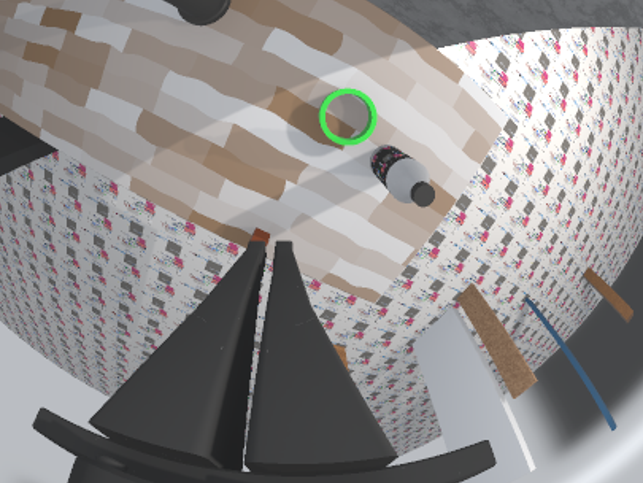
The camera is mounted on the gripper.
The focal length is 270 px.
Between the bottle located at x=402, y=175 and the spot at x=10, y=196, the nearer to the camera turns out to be the bottle located at x=402, y=175.
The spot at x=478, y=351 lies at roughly 1.58 metres from the camera.
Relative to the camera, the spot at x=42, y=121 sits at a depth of 0.34 metres.
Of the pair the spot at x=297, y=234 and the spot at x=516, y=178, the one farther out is the spot at x=516, y=178.
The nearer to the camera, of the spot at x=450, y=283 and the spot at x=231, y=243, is the spot at x=231, y=243.
